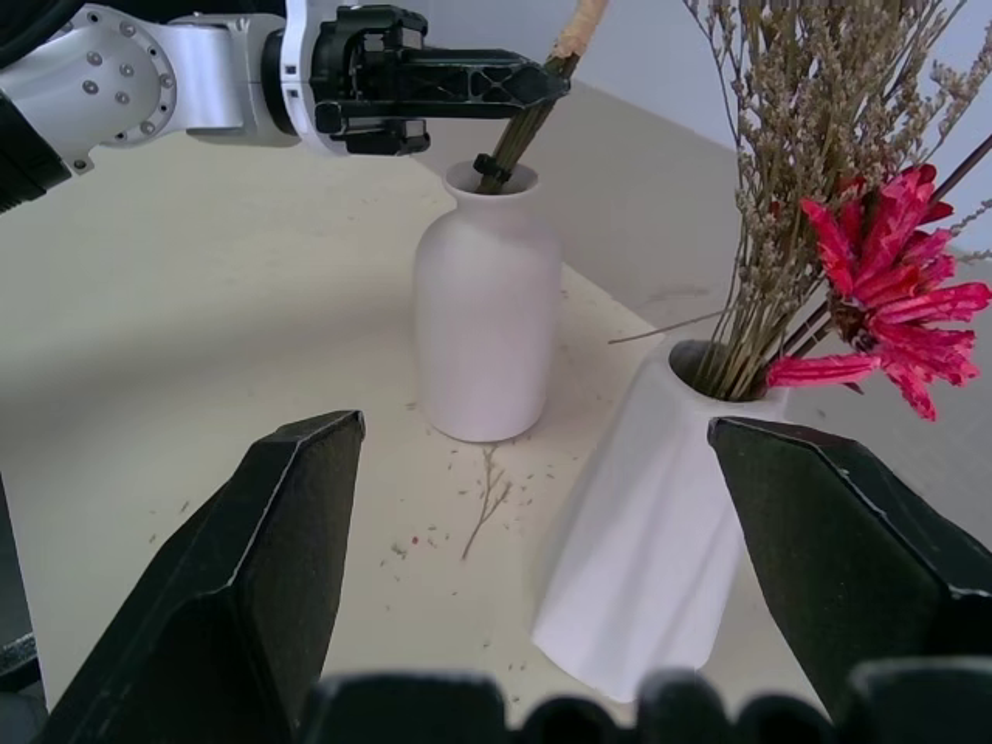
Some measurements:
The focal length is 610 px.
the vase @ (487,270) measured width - 7.2 cm
